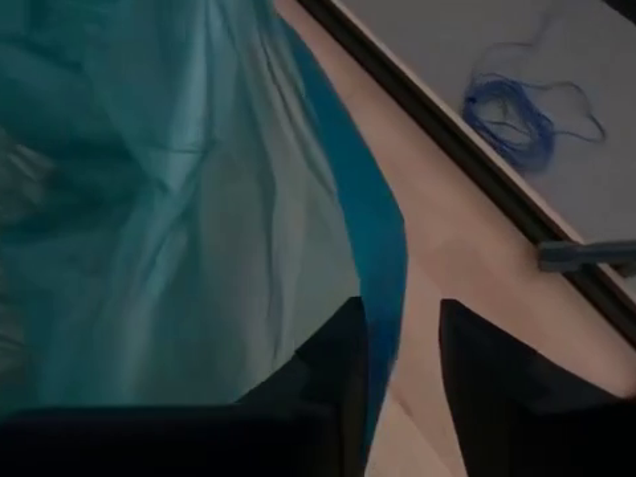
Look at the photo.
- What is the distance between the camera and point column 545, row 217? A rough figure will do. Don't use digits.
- three hundred sixty-three millimetres
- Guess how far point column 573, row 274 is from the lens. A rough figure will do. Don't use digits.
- three hundred thirty-six millimetres
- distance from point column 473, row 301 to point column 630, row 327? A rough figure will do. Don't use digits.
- one hundred twenty-six millimetres
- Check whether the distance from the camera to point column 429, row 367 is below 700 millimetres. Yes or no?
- yes
